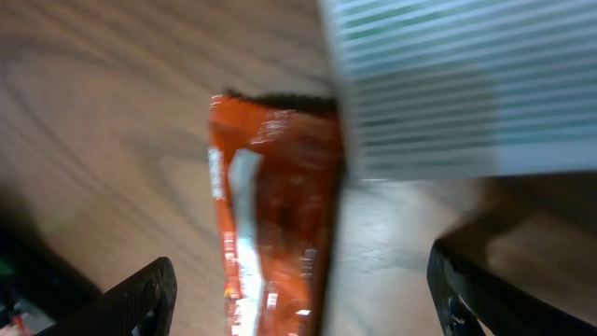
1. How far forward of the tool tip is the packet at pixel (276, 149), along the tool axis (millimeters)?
18mm
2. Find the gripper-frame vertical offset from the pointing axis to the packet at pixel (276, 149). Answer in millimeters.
Up: 36mm
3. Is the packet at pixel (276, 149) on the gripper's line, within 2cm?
No
